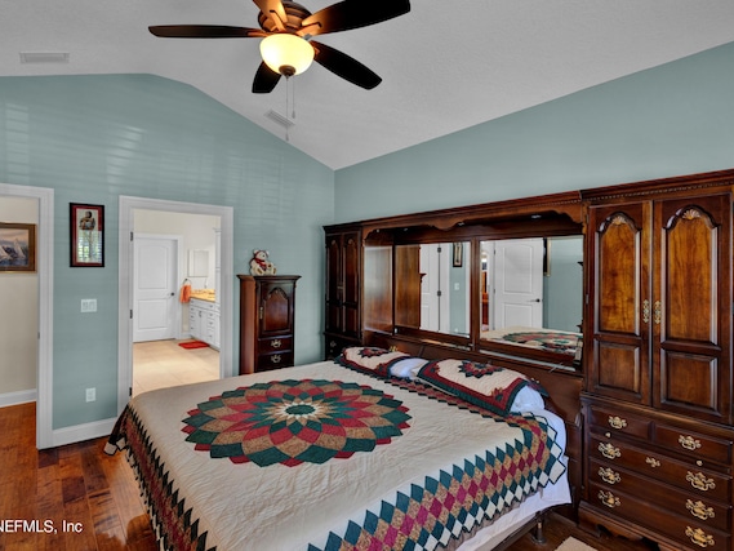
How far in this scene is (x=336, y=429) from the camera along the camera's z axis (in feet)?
6.87

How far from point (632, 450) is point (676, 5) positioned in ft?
7.63

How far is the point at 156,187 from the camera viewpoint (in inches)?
151

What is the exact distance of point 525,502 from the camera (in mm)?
2131

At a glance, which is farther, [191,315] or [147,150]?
[191,315]

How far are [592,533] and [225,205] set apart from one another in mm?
4074

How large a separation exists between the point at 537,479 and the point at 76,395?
12.2 feet

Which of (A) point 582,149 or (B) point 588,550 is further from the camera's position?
(A) point 582,149

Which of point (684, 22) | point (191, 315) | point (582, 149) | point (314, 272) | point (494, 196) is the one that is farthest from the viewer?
point (191, 315)

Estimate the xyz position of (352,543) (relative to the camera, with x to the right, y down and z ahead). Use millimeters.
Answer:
(-49, 912, 1364)

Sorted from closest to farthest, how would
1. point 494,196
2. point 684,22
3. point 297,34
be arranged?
point 297,34 < point 684,22 < point 494,196

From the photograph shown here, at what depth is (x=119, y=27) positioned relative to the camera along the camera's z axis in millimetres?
2773

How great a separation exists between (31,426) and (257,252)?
266cm

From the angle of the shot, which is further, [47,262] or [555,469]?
[47,262]

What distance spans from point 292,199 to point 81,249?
218cm

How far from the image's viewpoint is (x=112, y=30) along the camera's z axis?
2791mm

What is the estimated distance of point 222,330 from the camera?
431 centimetres

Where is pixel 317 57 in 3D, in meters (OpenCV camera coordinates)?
(-0.25, -1.11, 2.03)

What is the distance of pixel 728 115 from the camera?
2248 millimetres

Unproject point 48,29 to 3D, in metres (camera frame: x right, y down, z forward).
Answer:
(-2.11, -1.63, 2.60)

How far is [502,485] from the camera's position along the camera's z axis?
1.94 metres

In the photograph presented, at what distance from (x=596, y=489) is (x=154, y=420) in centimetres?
256

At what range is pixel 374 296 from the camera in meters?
4.13
